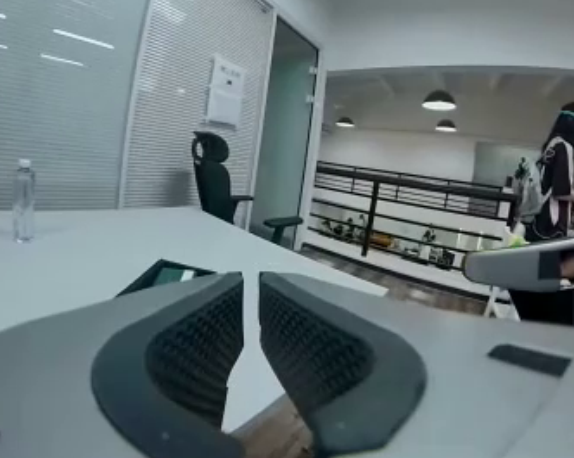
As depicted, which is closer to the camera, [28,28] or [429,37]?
[28,28]

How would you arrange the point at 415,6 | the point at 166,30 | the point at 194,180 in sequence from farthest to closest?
the point at 415,6 → the point at 194,180 → the point at 166,30

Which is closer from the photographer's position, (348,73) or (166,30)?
(166,30)

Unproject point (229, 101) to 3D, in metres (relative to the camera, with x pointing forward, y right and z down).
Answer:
(1.632, -0.397, -0.882)

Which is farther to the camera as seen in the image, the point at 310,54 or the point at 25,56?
the point at 310,54

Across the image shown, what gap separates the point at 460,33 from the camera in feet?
5.730

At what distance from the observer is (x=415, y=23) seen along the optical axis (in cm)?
194.7

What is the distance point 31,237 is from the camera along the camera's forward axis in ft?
1.824

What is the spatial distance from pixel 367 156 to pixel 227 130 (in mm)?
4133

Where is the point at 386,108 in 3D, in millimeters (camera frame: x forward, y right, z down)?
(4468, 1947, -2168)

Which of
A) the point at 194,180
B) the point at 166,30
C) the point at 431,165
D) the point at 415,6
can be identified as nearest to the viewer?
the point at 166,30

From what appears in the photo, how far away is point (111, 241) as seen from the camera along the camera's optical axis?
0.725m

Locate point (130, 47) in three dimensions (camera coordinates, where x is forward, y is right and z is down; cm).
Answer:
(96.4, -80.4, -89.7)

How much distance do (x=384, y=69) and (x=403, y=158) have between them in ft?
9.746

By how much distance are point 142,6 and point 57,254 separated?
1316 mm

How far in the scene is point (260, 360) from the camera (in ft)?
1.495

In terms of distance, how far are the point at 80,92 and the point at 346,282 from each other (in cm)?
136.1

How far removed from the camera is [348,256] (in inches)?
116.72

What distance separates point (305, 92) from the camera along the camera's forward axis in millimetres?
2568

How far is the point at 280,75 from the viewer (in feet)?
8.123

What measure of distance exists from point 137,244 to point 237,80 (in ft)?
4.694

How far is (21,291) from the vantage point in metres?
0.388

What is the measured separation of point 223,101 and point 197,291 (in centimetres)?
178.4
